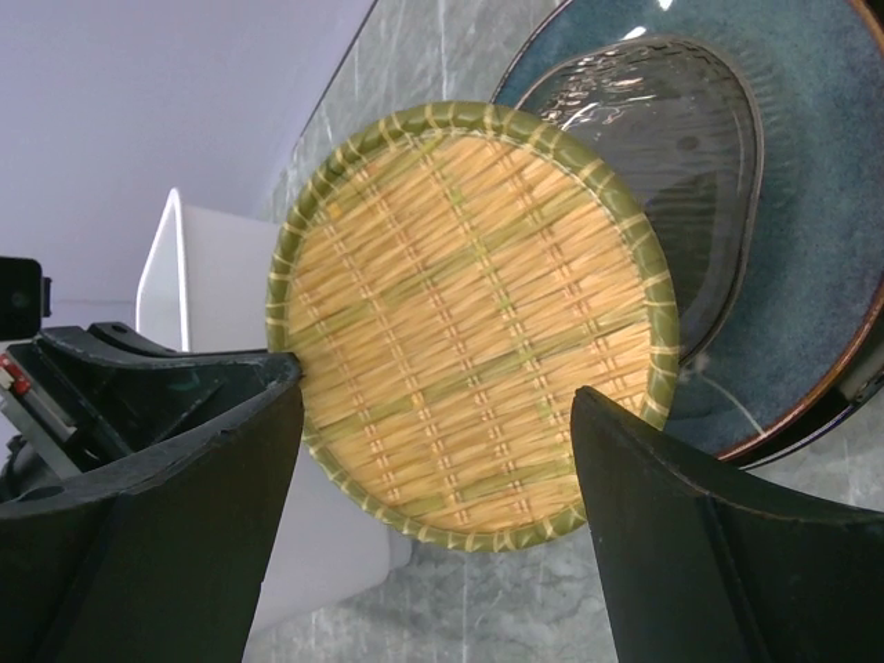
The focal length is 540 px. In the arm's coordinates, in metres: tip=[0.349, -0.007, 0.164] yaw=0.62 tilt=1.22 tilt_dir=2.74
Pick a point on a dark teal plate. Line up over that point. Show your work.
Dark teal plate: pixel (808, 55)
Going straight down, the gripper lands at: (678, 384)
Gap right in the picture ≈ 0.055 m
Gap up in the picture ≈ 0.105 m
Picture right, in the arm's axes = (cos(yaw), sin(yaw)) = (cos(0.62), sin(0.62)) = (0.814, 0.581)
Picture up, in the arm's axes = (-sin(yaw), cos(yaw)) = (-0.581, 0.814)
Move = gap right × picture right + gap up × picture up = 0.055 × (0.814, 0.581) + 0.105 × (-0.581, 0.814) = (-0.016, 0.117) m
New position = tip + move = (0.349, -0.007) + (-0.016, 0.117) = (0.333, 0.110) m
Length of the move = √((-0.016)² + 0.117²) = 0.118 m
Lined up to begin with (within 0.02 m)? 0.118 ≥ 0.02, so no
